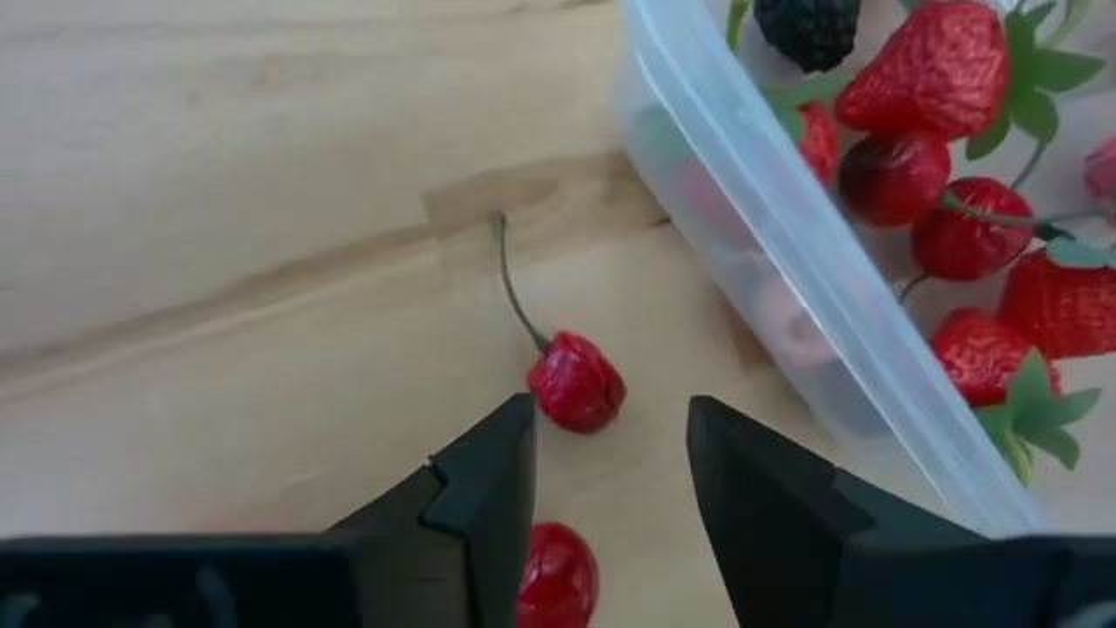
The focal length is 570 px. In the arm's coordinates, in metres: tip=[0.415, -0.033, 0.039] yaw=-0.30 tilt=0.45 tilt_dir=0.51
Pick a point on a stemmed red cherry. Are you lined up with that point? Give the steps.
Stemmed red cherry: at (576, 382)
Where the gripper would land: (576, 400)
Offset right in the image ~ 0.000 m
Offset up in the image ~ 0.003 m
Image right, in the arm's axes = (cos(yaw), sin(yaw)) = (cos(-0.30), sin(-0.30)) = (0.955, -0.296)
Image up, in the arm's axes = (-sin(yaw), cos(yaw)) = (0.296, 0.955)
Move = offset right * image right + offset up * image up = 0.000 * (0.955, -0.296) + 0.003 * (0.296, 0.955) = (0.001, 0.003) m
Goal = tip + move = (0.415, -0.033) + (0.001, 0.003) = (0.416, -0.030) m
Distance to move = sqrt(0.001**2 + 0.003**2) = 0.003 m
Lined up (within 0.02 m)? 0.003 < 0.02, so yes
